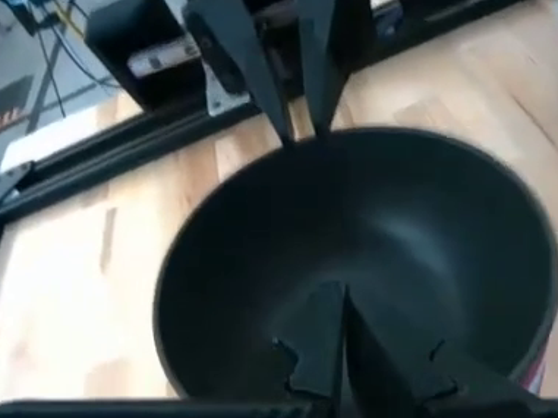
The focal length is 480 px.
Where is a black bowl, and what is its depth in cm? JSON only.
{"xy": [380, 209], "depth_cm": 22.7}
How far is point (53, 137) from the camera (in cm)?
62.2
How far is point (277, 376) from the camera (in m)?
0.063
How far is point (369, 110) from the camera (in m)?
0.448
